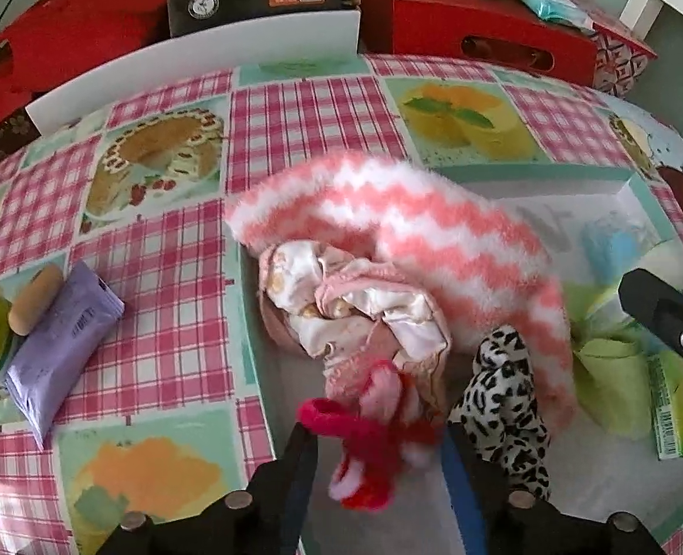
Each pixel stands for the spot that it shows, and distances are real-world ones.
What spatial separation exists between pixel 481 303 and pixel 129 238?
210mm

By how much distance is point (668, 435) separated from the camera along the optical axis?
4.91 inches

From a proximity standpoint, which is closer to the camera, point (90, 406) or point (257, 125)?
point (90, 406)

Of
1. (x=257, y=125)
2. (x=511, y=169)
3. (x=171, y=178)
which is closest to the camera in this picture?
(x=511, y=169)

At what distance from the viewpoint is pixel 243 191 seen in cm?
22.0

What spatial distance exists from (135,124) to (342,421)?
302mm

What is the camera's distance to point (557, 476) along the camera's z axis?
13.5cm

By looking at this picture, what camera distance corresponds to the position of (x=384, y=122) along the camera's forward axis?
25.6 centimetres

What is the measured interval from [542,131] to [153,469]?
37.5cm

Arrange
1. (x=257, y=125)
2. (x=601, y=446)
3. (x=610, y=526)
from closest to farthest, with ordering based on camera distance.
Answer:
(x=610, y=526) < (x=601, y=446) < (x=257, y=125)

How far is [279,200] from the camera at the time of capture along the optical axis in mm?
153

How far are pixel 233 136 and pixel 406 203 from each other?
17.8 centimetres

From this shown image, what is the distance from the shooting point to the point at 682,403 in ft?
0.411

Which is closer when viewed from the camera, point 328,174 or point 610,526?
point 610,526

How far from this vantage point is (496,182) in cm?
20.7

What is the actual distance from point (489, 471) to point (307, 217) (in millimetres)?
126

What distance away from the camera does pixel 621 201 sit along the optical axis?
0.229m

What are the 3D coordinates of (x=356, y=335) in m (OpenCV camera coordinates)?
(0.006, 0.023, 0.141)

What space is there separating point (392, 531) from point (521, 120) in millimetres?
324

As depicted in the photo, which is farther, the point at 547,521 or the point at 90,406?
the point at 90,406

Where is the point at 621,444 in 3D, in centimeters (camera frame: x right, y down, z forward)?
(15.6, 8.7, 14.0)

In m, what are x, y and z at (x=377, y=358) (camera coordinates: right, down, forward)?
(0.014, 0.032, 0.140)

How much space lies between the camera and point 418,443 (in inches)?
5.19
